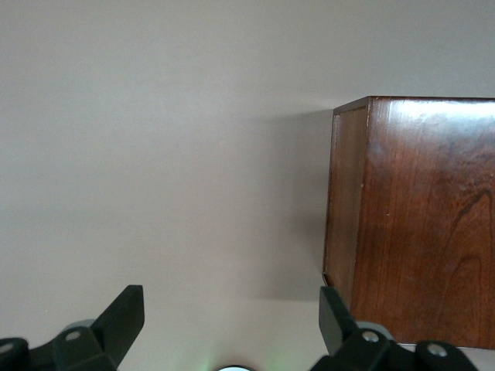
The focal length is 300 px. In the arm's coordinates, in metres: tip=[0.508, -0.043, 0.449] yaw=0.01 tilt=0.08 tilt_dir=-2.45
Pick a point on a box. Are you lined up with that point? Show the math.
Box: pixel (418, 216)
Going straight down, the gripper lands at: (259, 188)
Error right in the picture ≈ 0.216 m
Error up in the picture ≈ -0.011 m
Picture right, in the arm's axes = (cos(yaw), sin(yaw)) = (cos(0.01), sin(0.01)) = (1.000, 0.010)
Picture up, in the arm's axes = (-sin(yaw), cos(yaw)) = (-0.010, 1.000)
Move = error right × picture right + error up × picture up = 0.216 × (1.000, 0.010) + (-0.011) × (-0.010, 1.000) = (0.216, -0.009) m
New position = tip + move = (0.508, -0.043) + (0.216, -0.009) = (0.724, -0.052) m
Distance to move = √(0.216² + (-0.009)²) = 0.216 m
Lined up (within 0.02 m)? 0.216 ≥ 0.02, so no
